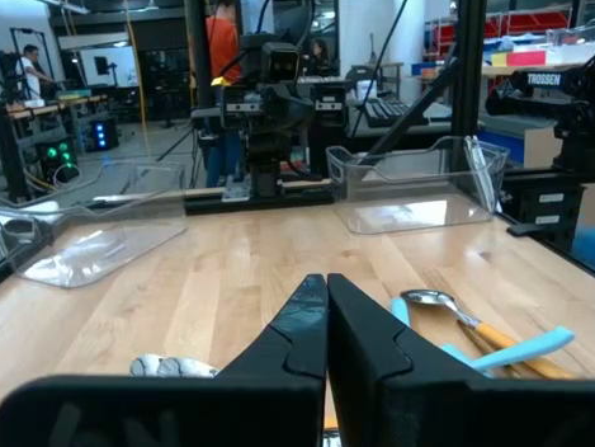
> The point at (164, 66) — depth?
Around 4181 millimetres
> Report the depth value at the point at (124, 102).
Around 4314 millimetres
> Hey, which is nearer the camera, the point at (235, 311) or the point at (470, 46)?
The point at (235, 311)
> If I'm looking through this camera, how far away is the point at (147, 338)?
Around 405 millimetres
